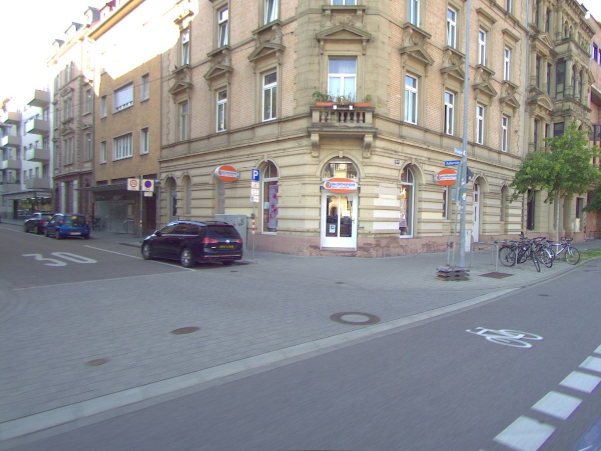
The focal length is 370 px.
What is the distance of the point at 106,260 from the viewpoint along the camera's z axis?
42.5ft

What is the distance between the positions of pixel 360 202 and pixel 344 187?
873 millimetres

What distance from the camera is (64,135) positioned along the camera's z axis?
33745 millimetres

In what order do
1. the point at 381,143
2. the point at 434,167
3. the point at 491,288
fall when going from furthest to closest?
1. the point at 434,167
2. the point at 381,143
3. the point at 491,288

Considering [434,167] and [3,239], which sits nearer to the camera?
[434,167]

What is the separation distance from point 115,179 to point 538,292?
1060 inches

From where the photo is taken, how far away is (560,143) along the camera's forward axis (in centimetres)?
1722

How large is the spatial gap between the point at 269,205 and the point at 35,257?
8733 mm

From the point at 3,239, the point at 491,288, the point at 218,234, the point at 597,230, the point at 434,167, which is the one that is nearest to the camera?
the point at 491,288

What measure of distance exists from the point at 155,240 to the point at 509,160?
1910cm

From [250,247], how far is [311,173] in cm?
442

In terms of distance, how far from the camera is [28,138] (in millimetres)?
43906

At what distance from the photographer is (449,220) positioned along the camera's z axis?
17615mm

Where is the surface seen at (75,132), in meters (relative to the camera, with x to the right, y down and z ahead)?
(-18.70, -7.48, 31.94)

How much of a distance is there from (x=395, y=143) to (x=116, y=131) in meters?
20.7

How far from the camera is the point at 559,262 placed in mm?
14121

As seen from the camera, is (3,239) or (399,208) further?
(3,239)

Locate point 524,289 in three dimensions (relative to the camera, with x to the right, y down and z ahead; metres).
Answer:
(5.21, 1.44, 8.45)

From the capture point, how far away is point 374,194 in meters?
14.0

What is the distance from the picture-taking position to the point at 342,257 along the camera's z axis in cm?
1332

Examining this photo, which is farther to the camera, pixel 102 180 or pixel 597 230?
pixel 597 230

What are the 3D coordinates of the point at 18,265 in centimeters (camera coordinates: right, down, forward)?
(-864, 116, 1191)

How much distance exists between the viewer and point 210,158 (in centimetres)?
1857
